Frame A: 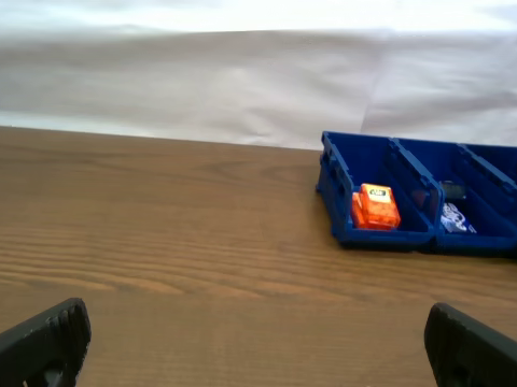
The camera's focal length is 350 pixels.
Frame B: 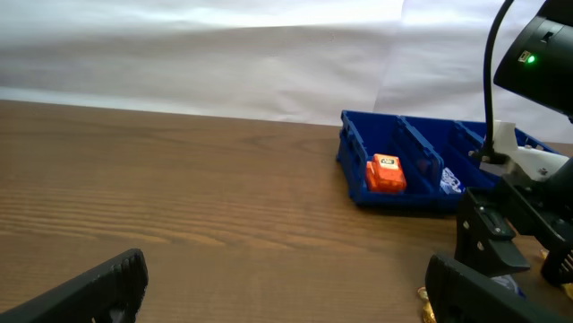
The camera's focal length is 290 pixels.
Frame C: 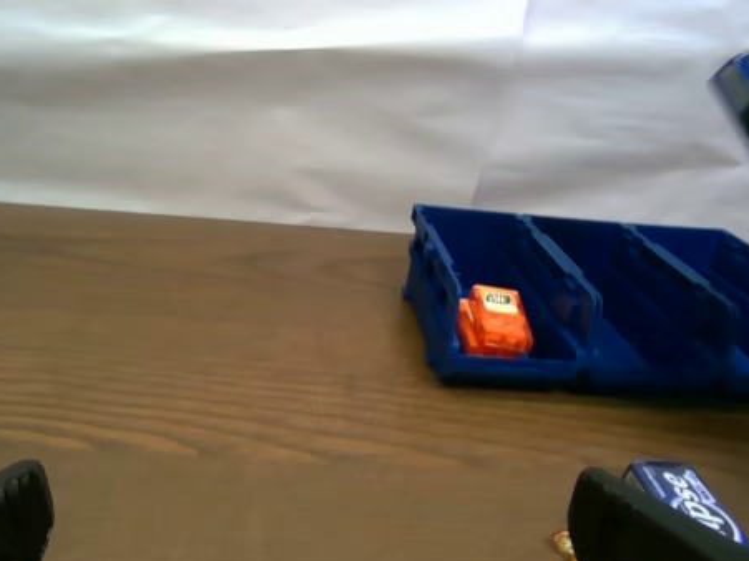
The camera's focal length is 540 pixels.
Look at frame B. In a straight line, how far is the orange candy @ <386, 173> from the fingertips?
329mm
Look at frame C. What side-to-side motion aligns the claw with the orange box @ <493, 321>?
Right by 124mm
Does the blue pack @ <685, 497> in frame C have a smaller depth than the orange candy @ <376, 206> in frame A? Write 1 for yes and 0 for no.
1
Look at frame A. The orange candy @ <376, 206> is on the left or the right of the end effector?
Right
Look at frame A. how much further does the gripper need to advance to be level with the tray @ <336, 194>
299mm
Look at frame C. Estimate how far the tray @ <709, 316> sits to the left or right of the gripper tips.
Right by 275mm
